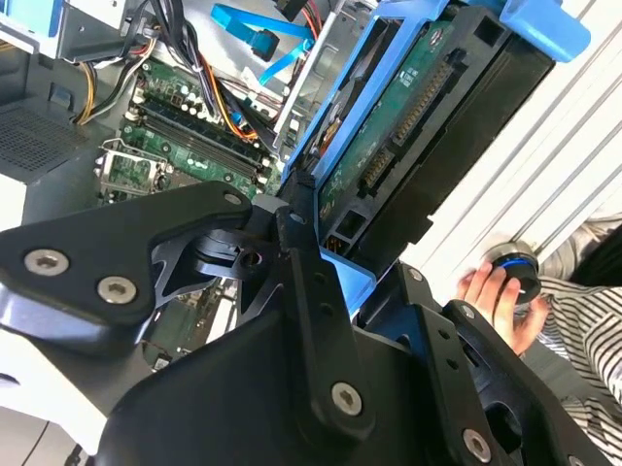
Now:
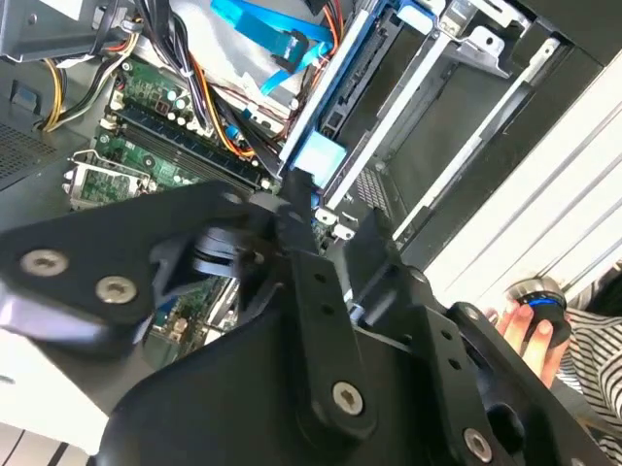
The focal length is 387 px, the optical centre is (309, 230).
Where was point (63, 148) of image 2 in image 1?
[94, 137]
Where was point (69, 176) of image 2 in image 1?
[100, 161]
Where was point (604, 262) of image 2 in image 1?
[570, 225]
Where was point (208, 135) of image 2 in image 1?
[216, 122]
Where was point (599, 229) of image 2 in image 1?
[562, 195]
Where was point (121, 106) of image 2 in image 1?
[143, 100]
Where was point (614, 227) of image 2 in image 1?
[575, 193]
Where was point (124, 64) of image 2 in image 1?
[144, 65]
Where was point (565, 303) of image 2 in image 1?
[537, 264]
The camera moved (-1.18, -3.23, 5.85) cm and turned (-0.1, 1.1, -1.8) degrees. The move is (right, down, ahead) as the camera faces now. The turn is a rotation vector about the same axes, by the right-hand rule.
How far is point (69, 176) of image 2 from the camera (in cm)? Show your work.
In image 1: (100, 161)
Lens distortion: small
Corrected for the turn = (100, 161) rotated by (0.1, -1.1, 1.8) degrees = (93, 153)
Shift in x = 93 − 69 = 24 px
Pixels from centre = 93 − 309 = -216 px
Depth = (focal length × move right − pixels from centre × move ahead) ÷ shift = (387 × (-1.18) − (-216) × 5.85) ÷ 24 = (-456.66 − (-1263.6)) ÷ 24 = 806.94 ÷ 24 = 33.6 cm
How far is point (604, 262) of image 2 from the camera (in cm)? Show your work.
In image 1: (570, 225)
Lens distortion: small
Corrected for the turn = (570, 225) rotated by (0.1, -1.1, 1.8) degrees = (559, 232)
Shift in x = 559 − 604 = -45 px
Pixels from centre = 559 − 309 = 250 px
Depth = (focal length × move right − pixels from centre × move ahead) ÷ shift = (387 × (-1.18) − 250 × 5.85) ÷ (-45) = (-456.66 − 1462.5) ÷ (-45) = -1919.16 ÷ (-45) = 42.6 cm
